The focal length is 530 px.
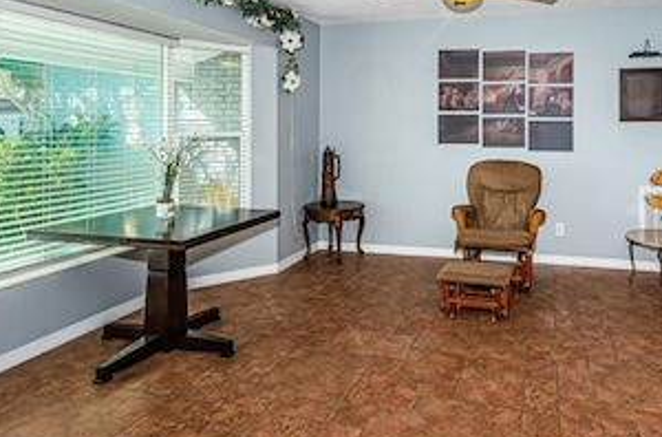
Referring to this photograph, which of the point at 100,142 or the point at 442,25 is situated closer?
the point at 100,142

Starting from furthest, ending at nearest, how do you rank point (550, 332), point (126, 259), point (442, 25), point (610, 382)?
point (442, 25), point (126, 259), point (550, 332), point (610, 382)

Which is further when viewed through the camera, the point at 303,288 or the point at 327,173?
the point at 327,173

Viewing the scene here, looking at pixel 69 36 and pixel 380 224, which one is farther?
pixel 380 224

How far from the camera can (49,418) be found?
2.87 metres

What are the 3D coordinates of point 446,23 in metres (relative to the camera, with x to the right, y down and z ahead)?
(1.18, -1.99, 5.02)

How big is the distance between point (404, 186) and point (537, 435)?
3.39 m

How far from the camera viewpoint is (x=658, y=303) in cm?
388

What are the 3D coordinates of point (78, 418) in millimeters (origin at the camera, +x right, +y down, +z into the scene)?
(-1105, 856, 2853)

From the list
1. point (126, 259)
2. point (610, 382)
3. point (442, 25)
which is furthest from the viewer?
point (442, 25)

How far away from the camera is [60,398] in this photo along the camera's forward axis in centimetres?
305

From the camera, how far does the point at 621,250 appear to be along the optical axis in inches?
189

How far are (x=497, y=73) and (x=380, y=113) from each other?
1.29 meters

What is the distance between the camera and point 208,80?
15.3 feet

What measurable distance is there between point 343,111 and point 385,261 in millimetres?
1644

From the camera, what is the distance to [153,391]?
3.06 meters

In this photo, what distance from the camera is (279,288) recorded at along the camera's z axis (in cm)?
470

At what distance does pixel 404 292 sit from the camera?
4.43m

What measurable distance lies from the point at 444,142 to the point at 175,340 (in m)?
3.07

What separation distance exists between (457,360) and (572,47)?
10.6 feet

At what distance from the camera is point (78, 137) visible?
383 cm

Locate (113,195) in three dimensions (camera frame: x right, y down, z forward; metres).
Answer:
(-1.52, -0.22, 4.16)

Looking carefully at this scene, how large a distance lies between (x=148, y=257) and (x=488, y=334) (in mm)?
2237
